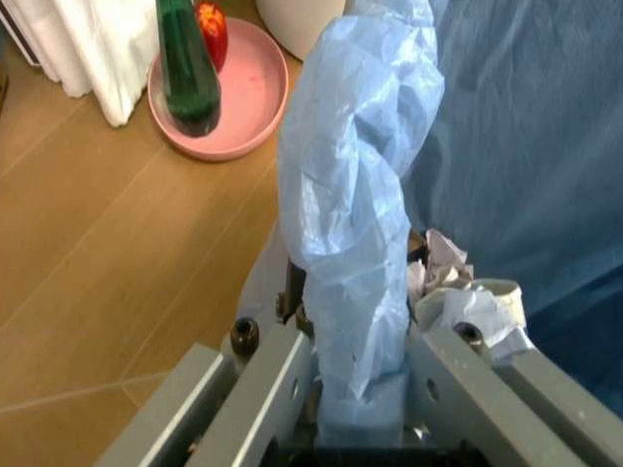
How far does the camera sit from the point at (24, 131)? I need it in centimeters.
Somewhere near 46.2 cm.
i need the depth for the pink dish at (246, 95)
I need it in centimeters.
Close to 52.0 cm.
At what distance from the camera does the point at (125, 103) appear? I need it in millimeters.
Somewhere near 466 mm.
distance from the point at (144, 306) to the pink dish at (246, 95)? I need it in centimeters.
I get 28.6 cm.
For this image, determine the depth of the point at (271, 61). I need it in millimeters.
536 mm from the camera.
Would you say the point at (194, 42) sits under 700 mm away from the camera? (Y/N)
Y
